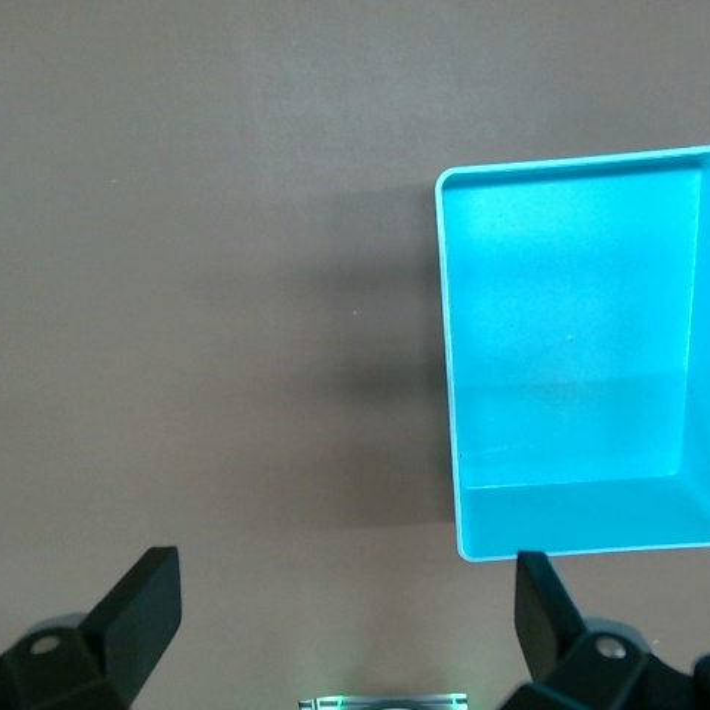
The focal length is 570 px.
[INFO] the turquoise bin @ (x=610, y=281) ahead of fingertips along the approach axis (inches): 14.0
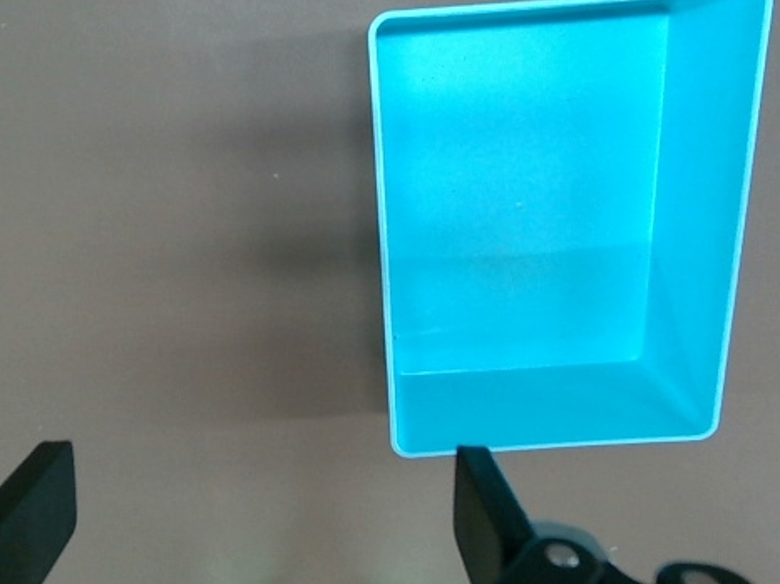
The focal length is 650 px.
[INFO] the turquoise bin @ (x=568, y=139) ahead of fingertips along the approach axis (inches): 14.0
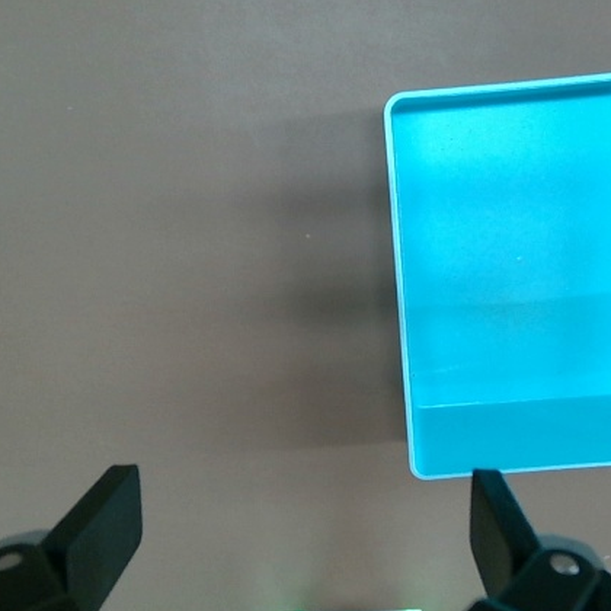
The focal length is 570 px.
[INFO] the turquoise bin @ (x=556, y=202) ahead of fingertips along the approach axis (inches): 14.0
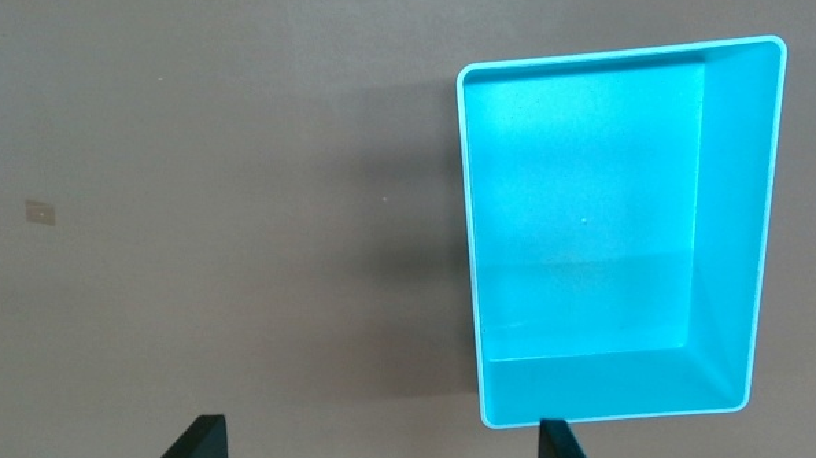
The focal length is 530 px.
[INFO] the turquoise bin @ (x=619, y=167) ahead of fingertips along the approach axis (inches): 14.0
